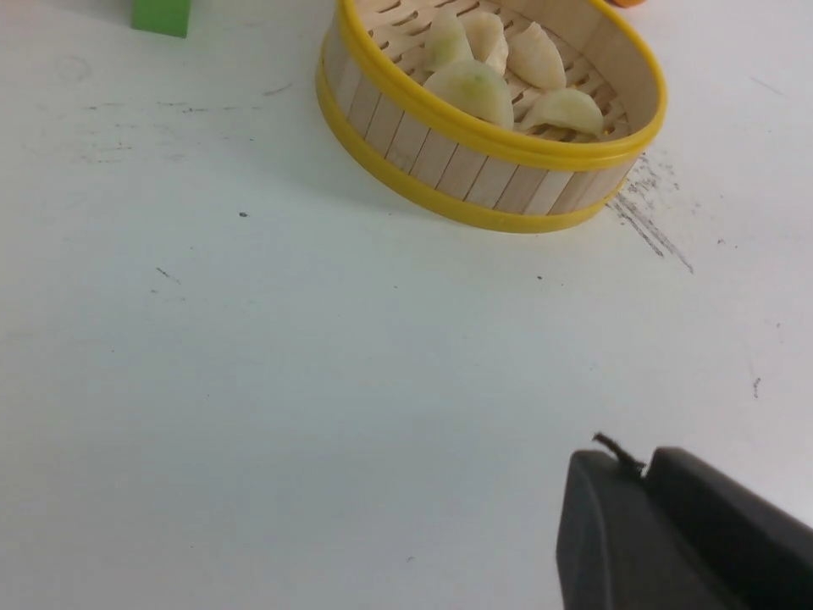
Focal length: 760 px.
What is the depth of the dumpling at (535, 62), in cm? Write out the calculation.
True size ≈ 3.2 cm
Edge pixels: (517, 76), (556, 49)
Apparent size = √((556 - 517)² + (76 - 49)²) = 47 px
Depth = focal length × true size / apparent size = 760 × 3.2 / 47 = 51.7 cm
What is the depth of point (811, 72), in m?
0.721
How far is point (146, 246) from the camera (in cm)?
38.1
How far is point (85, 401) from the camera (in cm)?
32.1
